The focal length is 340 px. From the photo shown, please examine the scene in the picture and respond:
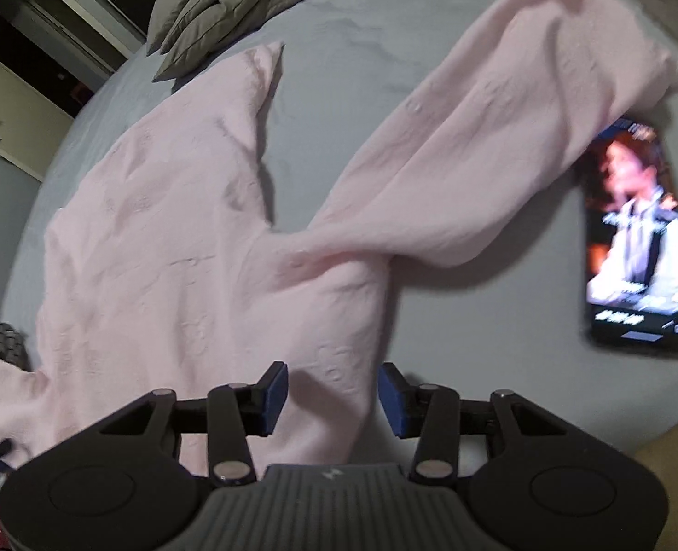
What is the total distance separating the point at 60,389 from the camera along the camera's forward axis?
29.6 cm

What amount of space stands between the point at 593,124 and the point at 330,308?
0.626 feet

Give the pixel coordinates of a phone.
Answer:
(635,241)

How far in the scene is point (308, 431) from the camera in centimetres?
14.6

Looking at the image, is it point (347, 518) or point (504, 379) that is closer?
point (347, 518)

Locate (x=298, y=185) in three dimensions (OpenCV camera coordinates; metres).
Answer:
(-0.030, -0.067, 0.249)

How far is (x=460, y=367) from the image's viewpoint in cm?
16.1

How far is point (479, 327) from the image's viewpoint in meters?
0.163

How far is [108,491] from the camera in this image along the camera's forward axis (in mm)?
41

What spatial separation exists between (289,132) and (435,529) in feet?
0.980

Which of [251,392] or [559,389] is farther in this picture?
[559,389]

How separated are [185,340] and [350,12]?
0.432 metres

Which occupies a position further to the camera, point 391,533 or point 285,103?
point 285,103

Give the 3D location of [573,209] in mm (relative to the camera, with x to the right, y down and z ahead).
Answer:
(133, -39, 161)

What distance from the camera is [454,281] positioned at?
0.178m

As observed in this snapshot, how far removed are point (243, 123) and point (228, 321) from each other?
217 millimetres

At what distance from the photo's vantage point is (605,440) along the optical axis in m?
0.116

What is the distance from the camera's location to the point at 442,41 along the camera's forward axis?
0.259m
